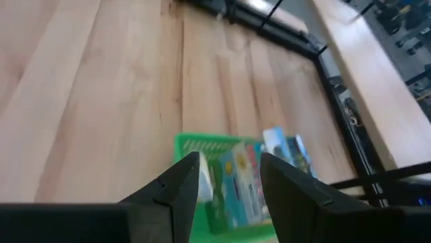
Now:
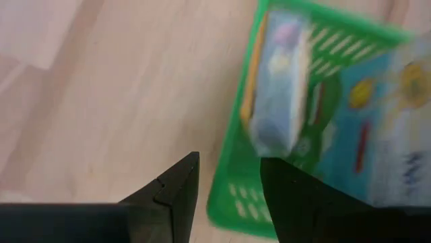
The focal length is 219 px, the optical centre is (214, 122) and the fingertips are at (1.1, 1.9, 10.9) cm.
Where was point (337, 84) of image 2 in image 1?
[219, 164]
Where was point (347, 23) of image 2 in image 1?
[211, 138]
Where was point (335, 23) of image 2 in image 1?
[207, 138]
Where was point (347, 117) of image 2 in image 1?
[227, 178]
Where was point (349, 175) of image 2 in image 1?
[237, 202]
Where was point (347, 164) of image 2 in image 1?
[234, 198]
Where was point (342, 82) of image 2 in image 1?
[220, 162]
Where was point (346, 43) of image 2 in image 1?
[215, 145]
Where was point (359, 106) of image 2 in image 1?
[230, 172]
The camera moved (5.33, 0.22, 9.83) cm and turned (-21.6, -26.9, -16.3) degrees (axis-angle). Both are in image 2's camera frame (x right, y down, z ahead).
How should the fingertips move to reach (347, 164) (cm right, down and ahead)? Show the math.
In image 1: (234, 198)
Lens distortion: too large to triangulate
Depth ≈ 9.3 cm
Right of the camera = (x - centre x) × depth / focal length = (347 - 214) × 9.3 / 219 = 5.6 cm
Down from the camera = (y - centre y) × depth / focal length = (164 - 122) × 9.3 / 219 = 1.8 cm
Offset = (right, down, depth) - fingertips = (5.6, 1.8, 9.3) - (1.1, 1.9, 10.9) = (4.5, -0.1, -1.6) cm
Would closing now pinch that exact spot? maybe
